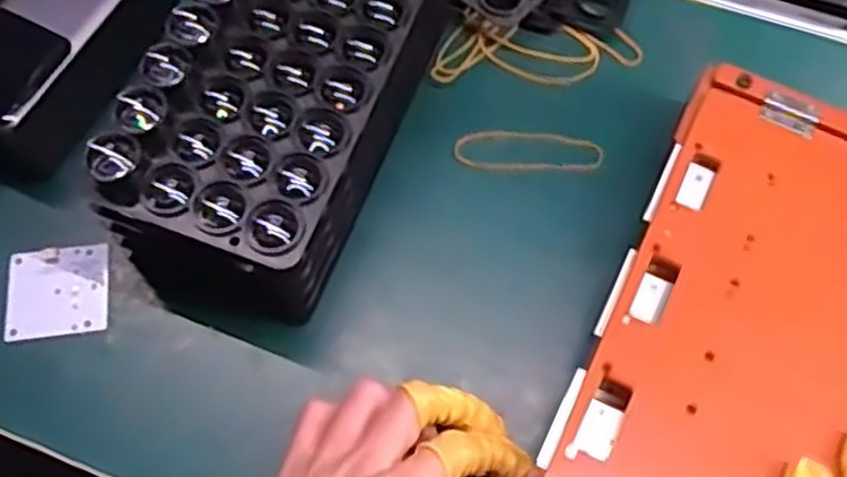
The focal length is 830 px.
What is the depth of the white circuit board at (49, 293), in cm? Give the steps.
Edge pixels: (5, 293), (108, 293)
Physical size ≈ 5.0 cm
Size in the image = 108 - 5 = 103 px
Depth = focal length × physical size / size in the image = 830 × 5.0 / 103 = 40.3 cm
